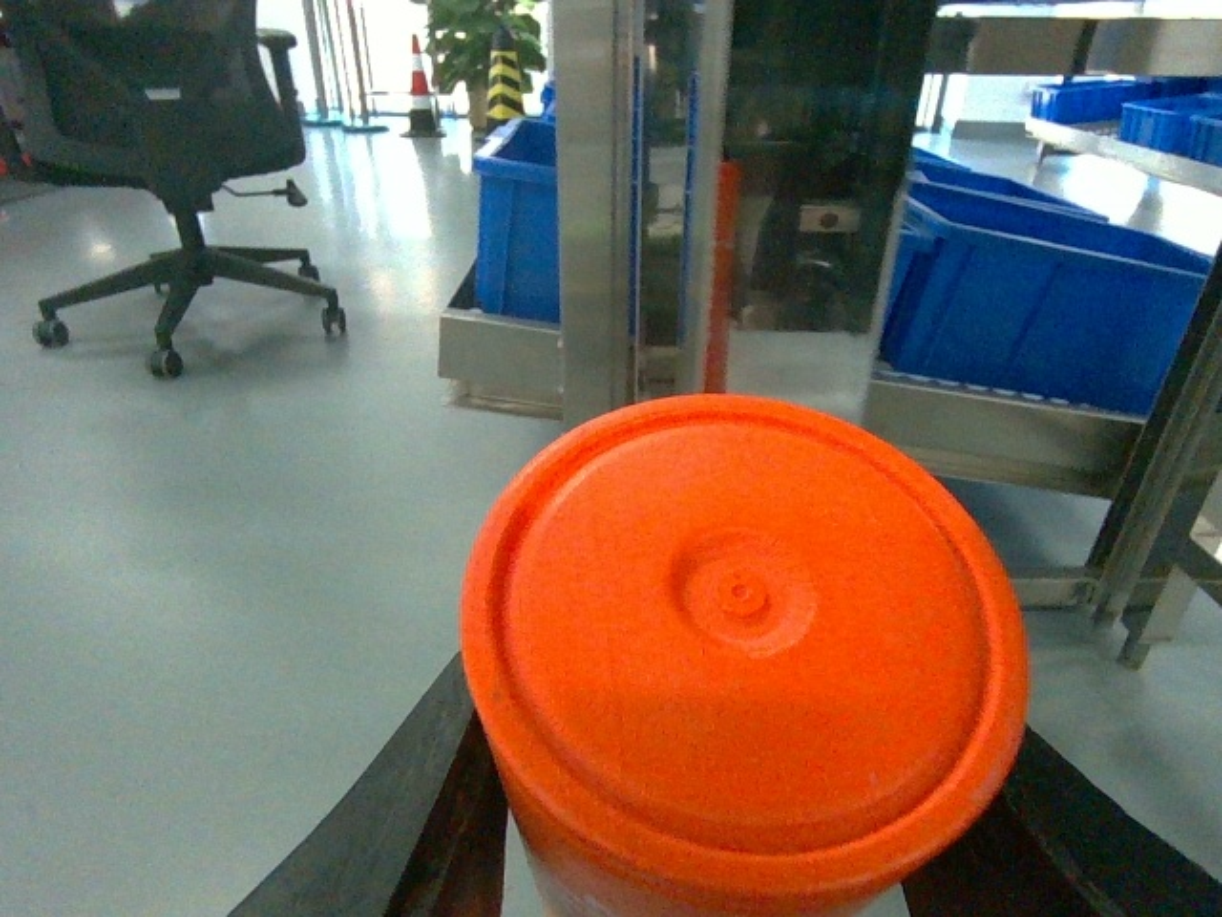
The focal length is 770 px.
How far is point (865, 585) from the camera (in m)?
0.066
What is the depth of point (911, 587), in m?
0.066
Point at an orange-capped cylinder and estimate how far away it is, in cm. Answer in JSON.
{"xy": [745, 640], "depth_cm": 6.5}
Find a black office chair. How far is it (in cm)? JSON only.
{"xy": [163, 134], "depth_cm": 141.0}
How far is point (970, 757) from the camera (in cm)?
6.1
